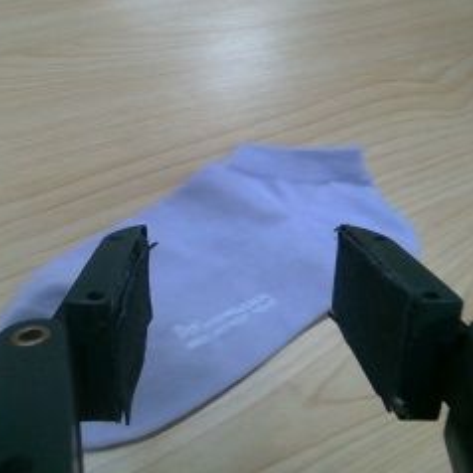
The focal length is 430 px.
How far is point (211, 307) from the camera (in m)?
0.168
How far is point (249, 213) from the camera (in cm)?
18.7
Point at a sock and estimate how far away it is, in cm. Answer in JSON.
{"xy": [243, 225], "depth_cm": 18.6}
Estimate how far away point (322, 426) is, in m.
0.151
